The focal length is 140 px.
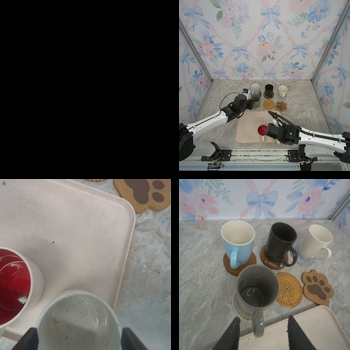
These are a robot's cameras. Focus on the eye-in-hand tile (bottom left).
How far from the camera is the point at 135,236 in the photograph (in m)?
0.269

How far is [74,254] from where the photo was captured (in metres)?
0.249

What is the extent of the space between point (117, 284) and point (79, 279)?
0.218 ft

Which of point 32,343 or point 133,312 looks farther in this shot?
point 133,312

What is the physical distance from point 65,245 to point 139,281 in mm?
145

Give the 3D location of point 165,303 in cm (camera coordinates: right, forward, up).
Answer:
(14.1, 26.2, -6.4)

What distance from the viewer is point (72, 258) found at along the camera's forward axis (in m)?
0.247

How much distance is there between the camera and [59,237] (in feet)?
0.817

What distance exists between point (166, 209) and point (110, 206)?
0.380 feet

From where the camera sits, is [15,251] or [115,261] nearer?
[15,251]

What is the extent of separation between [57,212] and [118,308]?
19.3 centimetres

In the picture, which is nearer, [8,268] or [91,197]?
[8,268]

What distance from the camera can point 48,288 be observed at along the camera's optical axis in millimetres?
237

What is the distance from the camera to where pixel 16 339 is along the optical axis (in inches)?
8.72

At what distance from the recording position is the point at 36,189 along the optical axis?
0.254 metres

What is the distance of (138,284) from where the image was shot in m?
0.259

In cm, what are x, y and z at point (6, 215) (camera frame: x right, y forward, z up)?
(-14.3, 24.3, 8.3)

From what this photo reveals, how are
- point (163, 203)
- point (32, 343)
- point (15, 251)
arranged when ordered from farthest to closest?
point (163, 203)
point (15, 251)
point (32, 343)

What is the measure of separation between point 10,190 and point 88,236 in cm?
16.5

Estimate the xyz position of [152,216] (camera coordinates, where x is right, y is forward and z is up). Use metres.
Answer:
(0.132, 0.278, 0.088)

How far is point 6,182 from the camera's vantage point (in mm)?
250

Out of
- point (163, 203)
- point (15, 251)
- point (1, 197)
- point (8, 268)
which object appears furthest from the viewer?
point (163, 203)

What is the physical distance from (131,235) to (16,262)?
0.200 m
